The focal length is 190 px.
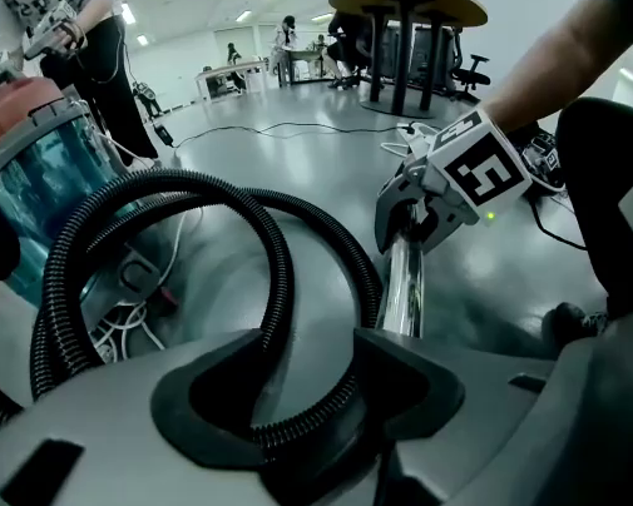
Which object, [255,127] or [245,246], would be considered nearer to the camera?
[245,246]

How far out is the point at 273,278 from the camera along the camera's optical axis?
274 millimetres

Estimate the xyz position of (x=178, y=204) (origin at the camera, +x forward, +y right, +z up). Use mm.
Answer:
(277, -240, 81)

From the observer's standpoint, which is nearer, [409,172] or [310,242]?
[409,172]

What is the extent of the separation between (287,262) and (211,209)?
308mm

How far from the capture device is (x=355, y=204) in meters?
0.44

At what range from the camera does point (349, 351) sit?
0.825ft

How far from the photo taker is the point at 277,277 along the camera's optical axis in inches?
10.77

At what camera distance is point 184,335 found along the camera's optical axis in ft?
0.84

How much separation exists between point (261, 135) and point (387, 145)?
57.3cm

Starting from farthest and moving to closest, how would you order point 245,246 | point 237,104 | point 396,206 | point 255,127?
1. point 237,104
2. point 255,127
3. point 245,246
4. point 396,206

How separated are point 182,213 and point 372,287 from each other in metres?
0.50

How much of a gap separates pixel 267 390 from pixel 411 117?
4.755 feet

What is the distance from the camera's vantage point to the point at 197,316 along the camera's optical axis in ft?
0.92

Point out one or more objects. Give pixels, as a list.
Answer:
- round table (408, 3)

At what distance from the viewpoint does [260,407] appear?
0.675 ft

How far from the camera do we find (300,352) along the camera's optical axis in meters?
0.25

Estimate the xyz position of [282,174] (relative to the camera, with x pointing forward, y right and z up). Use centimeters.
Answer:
(53.1, -10.0, 23.4)
